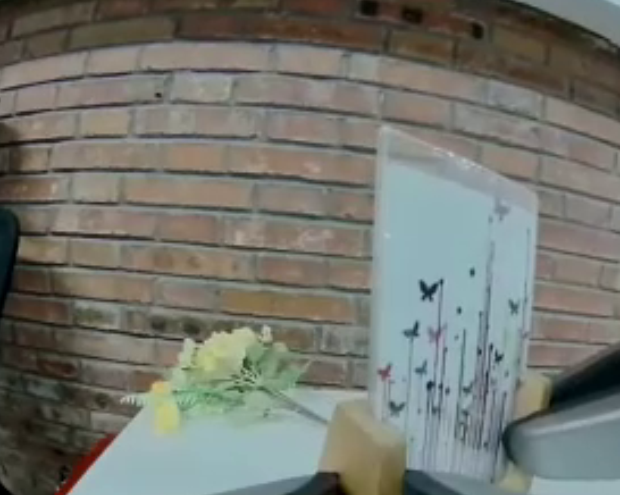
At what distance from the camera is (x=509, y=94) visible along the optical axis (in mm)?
536

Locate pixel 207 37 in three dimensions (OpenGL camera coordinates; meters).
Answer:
(-0.185, 0.367, -0.574)

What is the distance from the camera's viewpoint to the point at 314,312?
1.923 ft

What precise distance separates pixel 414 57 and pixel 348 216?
29.9 cm

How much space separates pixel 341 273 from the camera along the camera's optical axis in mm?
578

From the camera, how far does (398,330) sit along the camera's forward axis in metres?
0.094

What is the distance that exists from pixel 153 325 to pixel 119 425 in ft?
0.822

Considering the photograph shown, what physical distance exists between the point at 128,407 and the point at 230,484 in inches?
18.53

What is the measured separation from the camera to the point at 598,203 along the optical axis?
52.9 cm

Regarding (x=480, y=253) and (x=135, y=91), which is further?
(x=135, y=91)

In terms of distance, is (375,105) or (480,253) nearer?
(480,253)

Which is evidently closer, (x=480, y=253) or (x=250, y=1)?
(x=480, y=253)

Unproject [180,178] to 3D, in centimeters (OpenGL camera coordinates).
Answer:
(-22.1, 12.0, -59.2)

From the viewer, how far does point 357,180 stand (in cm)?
56.7

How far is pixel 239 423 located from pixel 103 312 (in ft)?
1.314

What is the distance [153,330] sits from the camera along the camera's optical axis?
611mm

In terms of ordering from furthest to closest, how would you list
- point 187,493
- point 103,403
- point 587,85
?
1. point 103,403
2. point 587,85
3. point 187,493

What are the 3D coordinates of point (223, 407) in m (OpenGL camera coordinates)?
(-0.109, -0.188, -0.385)

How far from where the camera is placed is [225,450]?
324 mm

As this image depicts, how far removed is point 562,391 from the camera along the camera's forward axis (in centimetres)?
12.8

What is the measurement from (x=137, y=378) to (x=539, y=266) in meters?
0.799

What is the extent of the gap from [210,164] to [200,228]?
4.21 inches

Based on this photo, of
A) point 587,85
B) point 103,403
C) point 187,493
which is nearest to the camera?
point 187,493
